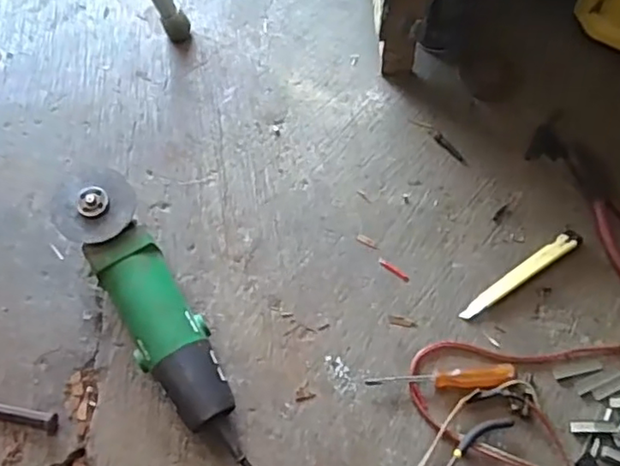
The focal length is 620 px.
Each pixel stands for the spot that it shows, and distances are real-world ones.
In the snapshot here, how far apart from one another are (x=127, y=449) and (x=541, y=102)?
61.0 cm

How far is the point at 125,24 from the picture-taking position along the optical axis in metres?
0.782

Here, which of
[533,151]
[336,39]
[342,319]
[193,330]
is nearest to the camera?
[193,330]

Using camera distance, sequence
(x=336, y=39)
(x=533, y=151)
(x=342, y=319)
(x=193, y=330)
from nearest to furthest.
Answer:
1. (x=193, y=330)
2. (x=342, y=319)
3. (x=533, y=151)
4. (x=336, y=39)

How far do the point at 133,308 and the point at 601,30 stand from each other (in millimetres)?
632

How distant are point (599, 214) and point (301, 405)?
37.9 centimetres

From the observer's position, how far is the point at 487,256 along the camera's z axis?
65.7 centimetres

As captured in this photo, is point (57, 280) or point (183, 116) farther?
point (183, 116)

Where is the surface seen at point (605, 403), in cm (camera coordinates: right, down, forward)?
(28.6, 16.4, 59.5)

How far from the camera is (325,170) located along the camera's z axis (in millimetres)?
699

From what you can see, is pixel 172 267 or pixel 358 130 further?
pixel 358 130

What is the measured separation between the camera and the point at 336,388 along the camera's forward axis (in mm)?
601

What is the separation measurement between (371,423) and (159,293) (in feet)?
0.773

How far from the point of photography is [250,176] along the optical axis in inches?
27.36

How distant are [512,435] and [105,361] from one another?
1.314 feet

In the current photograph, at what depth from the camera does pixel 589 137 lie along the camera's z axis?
73.1cm

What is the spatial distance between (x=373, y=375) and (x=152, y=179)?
0.323m

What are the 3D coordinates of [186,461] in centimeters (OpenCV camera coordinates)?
(-11.5, 21.3, 57.4)

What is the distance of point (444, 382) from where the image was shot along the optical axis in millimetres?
589

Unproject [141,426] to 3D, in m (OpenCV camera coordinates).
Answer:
(-0.159, 0.183, 0.584)

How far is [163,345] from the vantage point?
0.556 metres

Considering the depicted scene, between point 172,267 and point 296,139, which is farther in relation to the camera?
point 296,139

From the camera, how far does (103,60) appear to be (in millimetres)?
758
